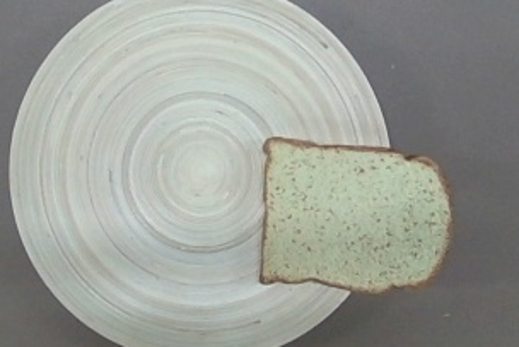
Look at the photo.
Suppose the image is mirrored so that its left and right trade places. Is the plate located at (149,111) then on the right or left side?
Right.
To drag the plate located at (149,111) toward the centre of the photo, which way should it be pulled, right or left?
Right.
